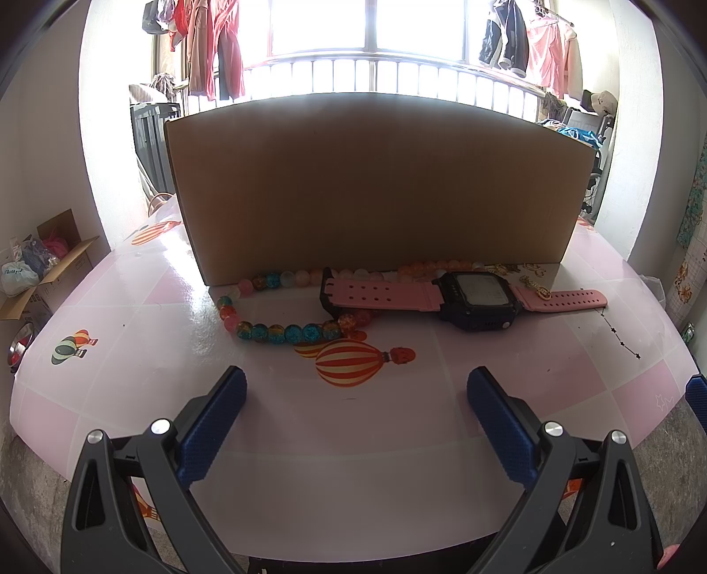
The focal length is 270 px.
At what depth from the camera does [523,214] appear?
0.123 meters

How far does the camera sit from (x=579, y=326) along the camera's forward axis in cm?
10.4

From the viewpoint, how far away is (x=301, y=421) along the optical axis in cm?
7.7

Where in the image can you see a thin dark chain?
(621, 343)

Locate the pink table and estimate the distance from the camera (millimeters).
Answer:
(133, 353), 91 millimeters

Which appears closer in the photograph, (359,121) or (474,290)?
(359,121)

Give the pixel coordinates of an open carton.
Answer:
(44, 265)

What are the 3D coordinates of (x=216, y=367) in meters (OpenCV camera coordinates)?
(-0.053, 0.028, 0.091)

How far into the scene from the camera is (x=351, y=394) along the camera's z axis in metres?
0.085

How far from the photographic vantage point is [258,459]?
0.216ft

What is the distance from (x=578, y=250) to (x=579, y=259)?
0.023 m

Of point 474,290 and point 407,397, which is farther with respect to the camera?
point 474,290

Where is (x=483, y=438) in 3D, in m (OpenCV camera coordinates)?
(0.041, 0.046, 0.070)

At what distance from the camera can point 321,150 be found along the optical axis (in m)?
0.094

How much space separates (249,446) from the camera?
0.069 m

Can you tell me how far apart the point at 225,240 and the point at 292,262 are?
34 mm

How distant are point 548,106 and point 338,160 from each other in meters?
2.203

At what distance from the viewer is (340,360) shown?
96 mm

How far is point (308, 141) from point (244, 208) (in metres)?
0.039

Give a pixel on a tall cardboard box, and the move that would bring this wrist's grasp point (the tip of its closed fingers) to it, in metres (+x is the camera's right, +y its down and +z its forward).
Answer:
(376, 186), offset (0.009, -0.080, -0.024)

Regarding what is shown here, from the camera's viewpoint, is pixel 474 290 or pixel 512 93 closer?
pixel 474 290

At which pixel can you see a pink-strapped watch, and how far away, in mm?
(469,298), 105 mm
